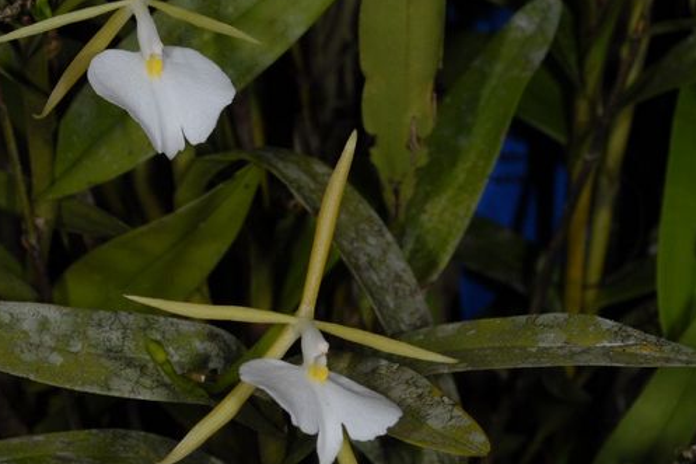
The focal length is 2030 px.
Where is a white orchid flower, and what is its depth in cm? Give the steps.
Location: (322, 398)
Opposite edges: (256, 359), (380, 435)
Span in the image = sqrt((380 - 256)^2 + (435 - 359)^2) = 145 px
Physical span ≈ 3.8 cm
Distance from the camera = focal length * physical span / span in the image = 2030 * 3.8 / 145 = 53.2 cm
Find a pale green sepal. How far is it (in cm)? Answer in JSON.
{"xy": [55, 23], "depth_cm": 55.2}
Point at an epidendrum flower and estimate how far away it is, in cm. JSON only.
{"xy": [308, 379], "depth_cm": 52.9}
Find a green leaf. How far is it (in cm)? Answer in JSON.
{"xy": [51, 339], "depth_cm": 59.3}
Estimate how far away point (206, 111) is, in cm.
56.0
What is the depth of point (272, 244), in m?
0.762
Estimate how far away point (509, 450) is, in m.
0.845
